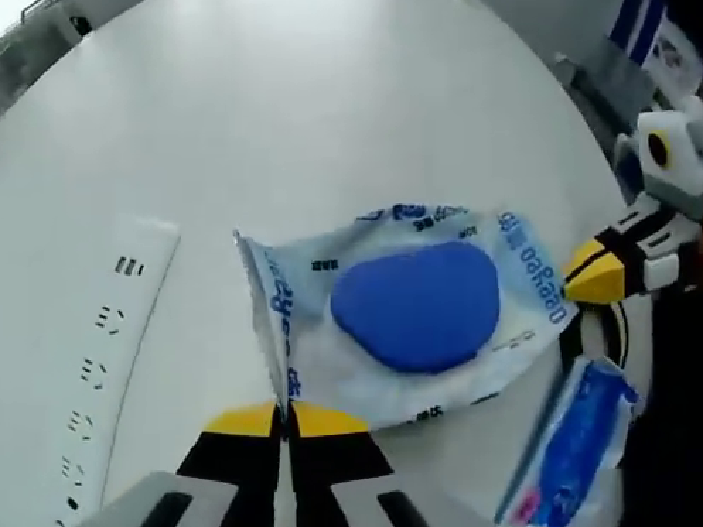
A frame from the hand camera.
[INFO] the wet wipes pack at pixel <417, 314> z distance from camera: 0.179 m
[INFO] farther of pixel <176, 28> and the white power strip at pixel <113, 365>: pixel <176, 28>
[INFO] estimated depth of the white table at pixel <285, 88>: 0.281 m
[INFO] nearest pick (pixel <314, 318>, pixel <279, 336>): pixel <279, 336>
[INFO] nearer to lens (pixel <146, 263> / pixel <343, 134>): pixel <146, 263>
[INFO] pixel <75, 242> depth: 0.188 m
[INFO] pixel <440, 256> z-depth: 0.194 m
